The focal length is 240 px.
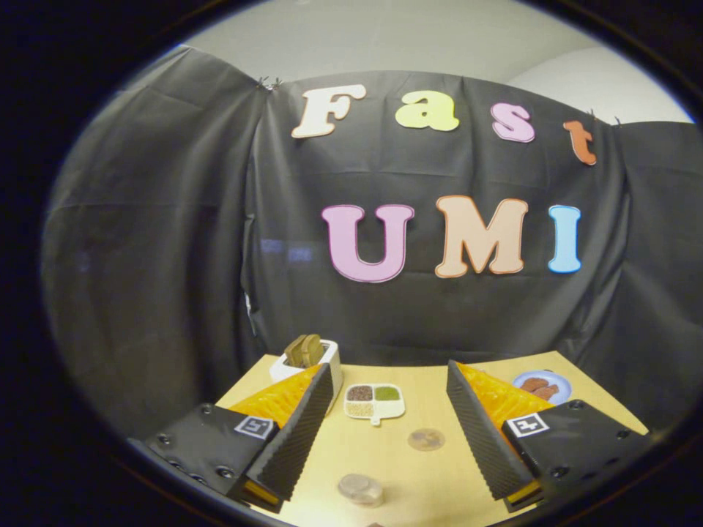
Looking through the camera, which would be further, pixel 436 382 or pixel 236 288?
pixel 236 288

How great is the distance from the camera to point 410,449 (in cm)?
35.5

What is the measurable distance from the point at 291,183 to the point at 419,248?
0.545 m

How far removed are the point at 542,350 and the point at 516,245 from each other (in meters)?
0.545

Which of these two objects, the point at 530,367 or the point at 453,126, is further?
the point at 453,126

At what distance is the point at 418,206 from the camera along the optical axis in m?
0.771

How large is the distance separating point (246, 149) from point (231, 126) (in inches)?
5.85

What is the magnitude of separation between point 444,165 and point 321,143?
0.467 meters

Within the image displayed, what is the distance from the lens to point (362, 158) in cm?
78.9

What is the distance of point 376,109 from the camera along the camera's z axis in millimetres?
751

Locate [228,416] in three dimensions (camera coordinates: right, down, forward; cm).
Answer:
(-5.6, 6.9, 6.9)

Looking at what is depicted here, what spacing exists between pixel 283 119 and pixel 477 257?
101.3 cm

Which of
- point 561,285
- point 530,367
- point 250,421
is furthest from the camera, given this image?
point 561,285

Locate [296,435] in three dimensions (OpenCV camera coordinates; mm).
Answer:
(-28, 81, 73)

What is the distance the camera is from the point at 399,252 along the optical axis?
2.642ft

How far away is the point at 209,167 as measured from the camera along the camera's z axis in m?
0.703

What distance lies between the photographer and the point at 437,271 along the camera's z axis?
786mm

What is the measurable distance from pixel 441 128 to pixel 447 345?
94.9cm

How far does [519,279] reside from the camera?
0.730 meters

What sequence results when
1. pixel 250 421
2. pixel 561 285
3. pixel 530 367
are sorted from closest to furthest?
pixel 250 421
pixel 530 367
pixel 561 285

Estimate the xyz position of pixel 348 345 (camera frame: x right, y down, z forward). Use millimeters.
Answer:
(-23, 367, 892)

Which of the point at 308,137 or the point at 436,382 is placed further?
the point at 308,137

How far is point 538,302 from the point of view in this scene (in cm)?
71.8
